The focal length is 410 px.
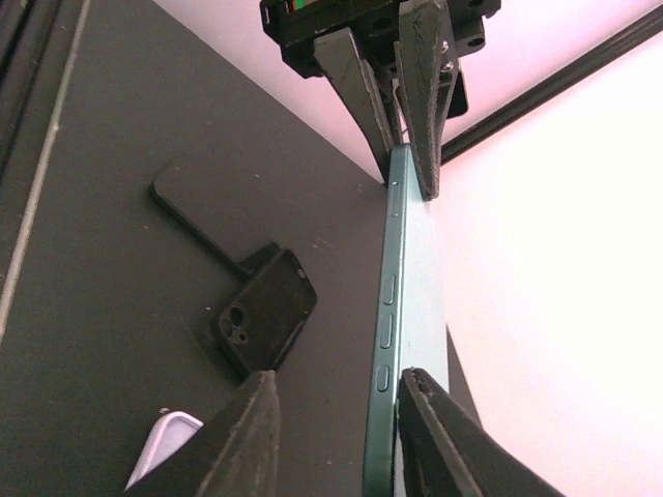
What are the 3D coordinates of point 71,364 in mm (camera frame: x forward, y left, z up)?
(237, 151, -68)

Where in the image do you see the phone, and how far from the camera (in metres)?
[399, 300], 0.118 metres

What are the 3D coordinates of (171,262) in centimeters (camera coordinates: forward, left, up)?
(33.2, 12.8, -1.0)

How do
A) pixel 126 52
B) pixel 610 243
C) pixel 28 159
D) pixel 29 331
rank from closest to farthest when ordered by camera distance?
pixel 29 331 → pixel 28 159 → pixel 126 52 → pixel 610 243

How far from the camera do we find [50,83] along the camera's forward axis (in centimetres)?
32.2

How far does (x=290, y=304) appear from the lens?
1.366ft

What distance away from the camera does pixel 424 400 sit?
0.07m

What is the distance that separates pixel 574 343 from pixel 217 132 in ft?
2.07

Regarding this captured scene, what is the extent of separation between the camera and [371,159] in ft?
2.96

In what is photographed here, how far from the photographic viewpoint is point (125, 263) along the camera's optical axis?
11.73 inches

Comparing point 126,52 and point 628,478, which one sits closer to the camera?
point 126,52

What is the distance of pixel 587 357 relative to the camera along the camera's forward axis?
0.63 metres

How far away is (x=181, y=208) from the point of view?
0.36m

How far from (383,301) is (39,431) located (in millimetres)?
207

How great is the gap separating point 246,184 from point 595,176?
616mm

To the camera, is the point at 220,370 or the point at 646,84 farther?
the point at 646,84

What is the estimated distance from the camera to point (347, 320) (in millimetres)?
505

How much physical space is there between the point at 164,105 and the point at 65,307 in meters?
0.25
